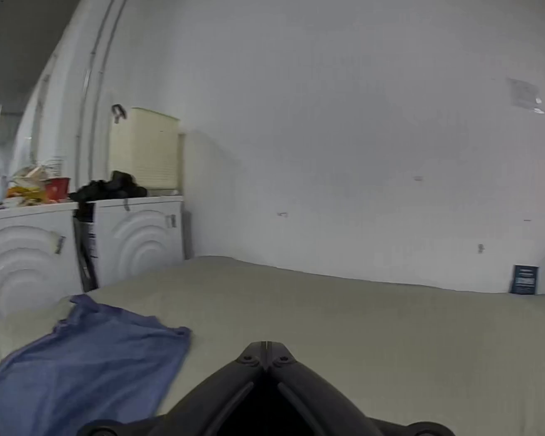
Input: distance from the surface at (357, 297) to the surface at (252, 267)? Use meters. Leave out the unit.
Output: 0.53
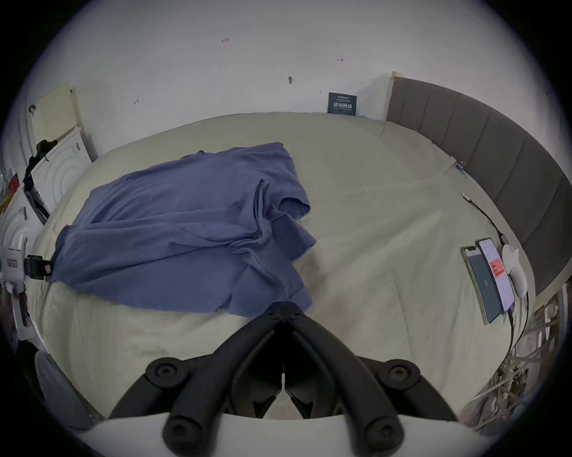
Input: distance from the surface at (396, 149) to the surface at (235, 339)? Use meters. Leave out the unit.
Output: 0.56
